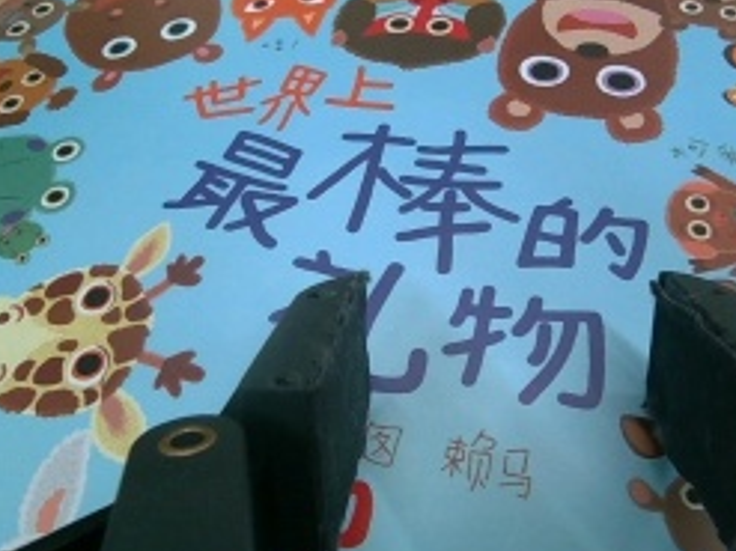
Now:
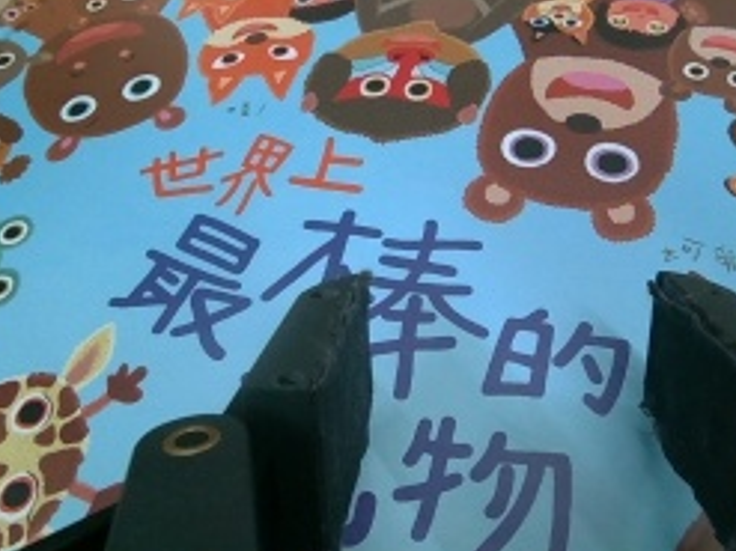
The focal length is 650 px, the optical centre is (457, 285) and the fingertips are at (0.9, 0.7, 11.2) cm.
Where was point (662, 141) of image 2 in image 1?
[665, 63]
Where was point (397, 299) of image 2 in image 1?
[434, 194]
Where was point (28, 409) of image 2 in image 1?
[93, 294]
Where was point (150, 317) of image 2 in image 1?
[203, 215]
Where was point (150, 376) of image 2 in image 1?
[207, 264]
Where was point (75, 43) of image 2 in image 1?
out of view
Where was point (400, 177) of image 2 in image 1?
[428, 96]
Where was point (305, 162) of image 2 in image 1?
[339, 86]
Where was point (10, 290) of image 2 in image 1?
[67, 198]
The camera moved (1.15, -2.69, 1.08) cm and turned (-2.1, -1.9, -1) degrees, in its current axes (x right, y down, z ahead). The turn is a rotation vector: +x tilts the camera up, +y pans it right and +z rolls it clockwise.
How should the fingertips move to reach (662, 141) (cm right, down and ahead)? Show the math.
Match in image 1: (665, 63)
Lens distortion: small
With the camera's turn undone = (665, 63) rotated by (2.1, 1.9, 1) degrees = (696, 37)
Disparity in y = 37 - 141 = -104 px
Pixels from centre = 37 - 285 = -248 px
Depth = (focal length * move down - pixels from centre * move ahead) / disparity = (650 * (-2.69) - (-248) * 1.08) / (-104) = (-1748.5 - (-267.84)) / (-104) = -1480.66 / (-104) = 14.2 cm
Right of the camera = (x - centre x) * depth / focal length = (662 - 457) * 14.2 / 650 = 4.5 cm
Down from the camera = (y - centre y) * depth / focal length = (141 - 285) * 14.2 / 650 = -3.1 cm
Offset = (right, down, depth) - fingertips = (4.5, -3.1, 14.2) - (0.9, 0.7, 11.2) = (3.6, -3.8, 3.0) cm
Between the fingers? no
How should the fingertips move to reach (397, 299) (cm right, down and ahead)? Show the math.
Match in image 1: (434, 194)
Lens distortion: small
With the camera's turn undone = (434, 194) rotated by (2.1, 1.9, 1) degrees = (457, 169)
Disparity in y = 169 - 299 = -130 px
Pixels from centre = 169 - 285 = -116 px
Depth = (focal length * move down - pixels from centre * move ahead) / disparity = (650 * (-2.69) - (-116) * 1.08) / (-130) = (-1748.5 - (-125.28)) / (-130) = -1623.22 / (-130) = 12.5 cm
Right of the camera = (x - centre x) * depth / focal length = (397 - 457) * 12.5 / 650 = -1.2 cm
Down from the camera = (y - centre y) * depth / focal length = (299 - 285) * 12.5 / 650 = 0.3 cm
Offset = (right, down, depth) - fingertips = (-1.2, 0.3, 12.5) - (0.9, 0.7, 11.2) = (-2.1, -0.4, 1.3) cm
Between the fingers? maybe
